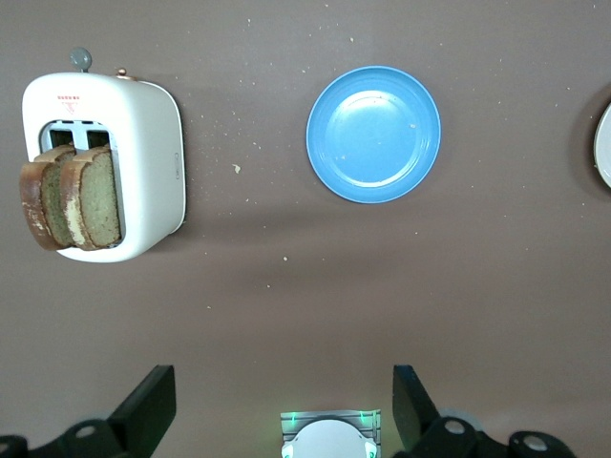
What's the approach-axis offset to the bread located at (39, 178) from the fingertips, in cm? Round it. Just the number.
21
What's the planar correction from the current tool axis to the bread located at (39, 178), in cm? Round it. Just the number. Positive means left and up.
[26, 10]
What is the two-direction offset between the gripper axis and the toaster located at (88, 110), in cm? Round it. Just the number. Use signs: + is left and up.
[23, 18]
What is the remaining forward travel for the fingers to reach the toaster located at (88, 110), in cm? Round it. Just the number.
26
